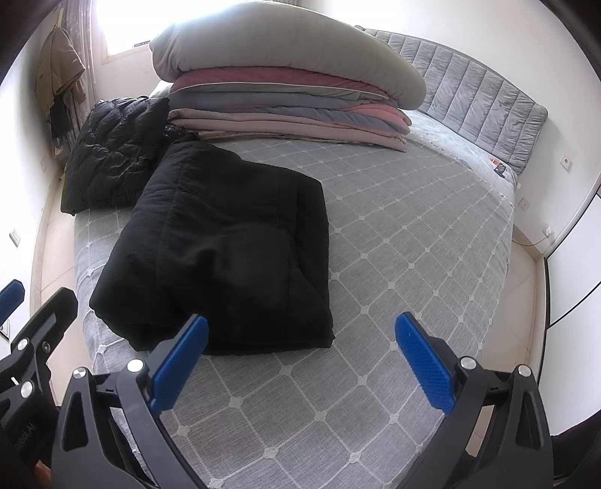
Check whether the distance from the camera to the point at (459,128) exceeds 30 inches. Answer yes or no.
Yes

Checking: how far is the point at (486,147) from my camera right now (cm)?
Around 116.5 centimeters

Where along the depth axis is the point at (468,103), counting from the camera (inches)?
Around 44.2 inches

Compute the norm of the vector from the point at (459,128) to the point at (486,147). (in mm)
Around 259 millimeters

